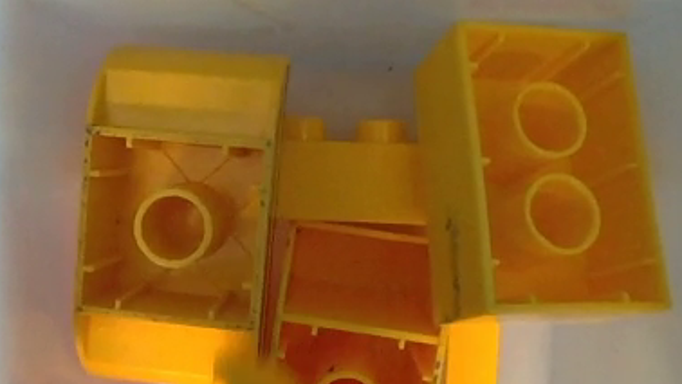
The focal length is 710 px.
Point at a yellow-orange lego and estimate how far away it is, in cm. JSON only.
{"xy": [540, 202], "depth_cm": 11.5}
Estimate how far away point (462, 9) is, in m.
0.106
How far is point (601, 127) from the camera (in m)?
0.113
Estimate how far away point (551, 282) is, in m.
0.112
